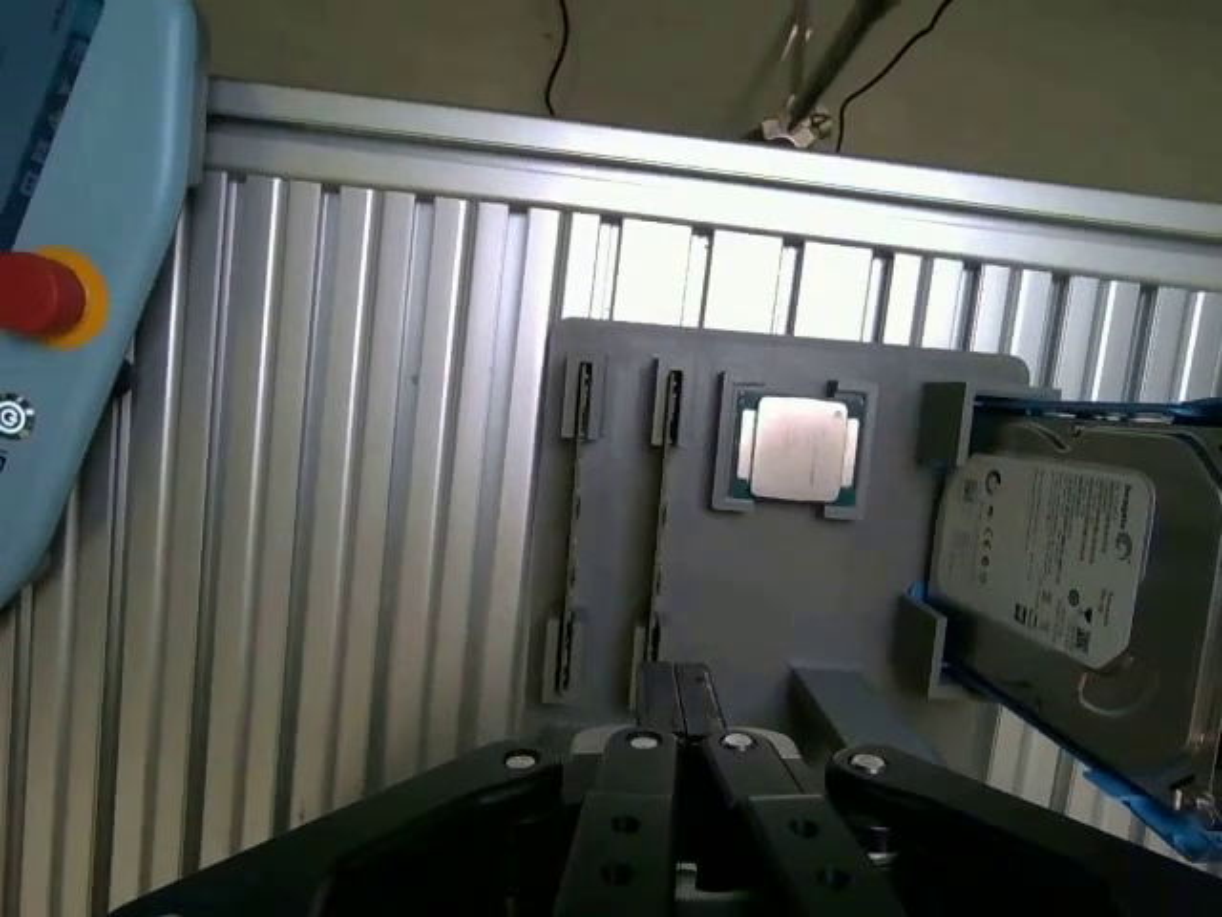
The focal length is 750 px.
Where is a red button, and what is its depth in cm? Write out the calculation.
Pixel: (41, 287)
Edge pixels: (42, 256), (42, 335)
Size in pixels = 335 − 256 = 79 px
Physical size ≈ 2.7 cm
Depth = focal length × physical size / size in pixels = 750 × 2.7 / 79 = 25.6 cm
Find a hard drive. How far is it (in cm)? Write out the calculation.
Pixel: (1079, 526)
Edge pixels: (1075, 417), (1075, 749)
Size in pixels = 749 − 417 = 332 px
Physical size ≈ 10.4 cm
Depth = focal length × physical size / size in pixels = 750 × 10.4 / 332 = 23.5 cm
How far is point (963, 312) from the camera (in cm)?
33.1
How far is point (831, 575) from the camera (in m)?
0.329
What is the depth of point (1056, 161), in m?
1.163
